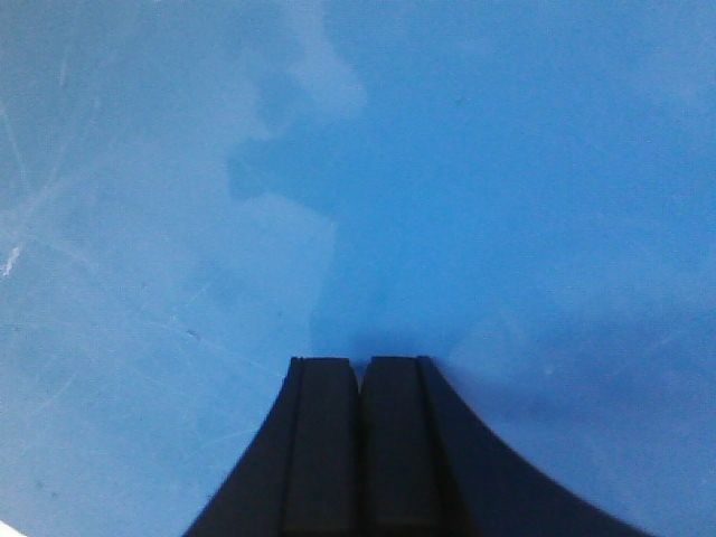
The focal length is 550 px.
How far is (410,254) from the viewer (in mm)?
116

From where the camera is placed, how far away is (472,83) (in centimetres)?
10.8

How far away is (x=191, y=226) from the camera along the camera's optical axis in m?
0.12

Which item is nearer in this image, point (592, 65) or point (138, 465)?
point (592, 65)

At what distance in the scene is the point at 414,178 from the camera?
11.4cm

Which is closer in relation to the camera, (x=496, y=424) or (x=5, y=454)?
(x=496, y=424)

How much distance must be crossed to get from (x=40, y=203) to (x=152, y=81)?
0.128ft

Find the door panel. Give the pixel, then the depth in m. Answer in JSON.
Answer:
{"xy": [358, 169], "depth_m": 0.114}

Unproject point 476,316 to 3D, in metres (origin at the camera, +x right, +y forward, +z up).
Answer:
(0.025, 0.116, -0.014)

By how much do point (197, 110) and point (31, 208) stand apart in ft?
0.15

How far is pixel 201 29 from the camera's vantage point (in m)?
0.11

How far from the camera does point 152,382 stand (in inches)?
5.16

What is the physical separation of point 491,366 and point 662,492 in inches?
1.79

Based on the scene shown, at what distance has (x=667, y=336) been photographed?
0.11m

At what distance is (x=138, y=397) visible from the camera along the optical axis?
0.13m

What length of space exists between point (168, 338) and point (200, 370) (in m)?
0.01

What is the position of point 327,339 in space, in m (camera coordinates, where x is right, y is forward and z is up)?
(-0.007, 0.122, -0.020)
